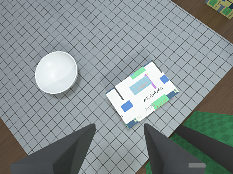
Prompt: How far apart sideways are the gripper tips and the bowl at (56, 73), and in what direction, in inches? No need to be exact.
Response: left by 10 in

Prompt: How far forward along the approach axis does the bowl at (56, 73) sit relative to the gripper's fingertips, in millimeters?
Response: approximately 261 mm

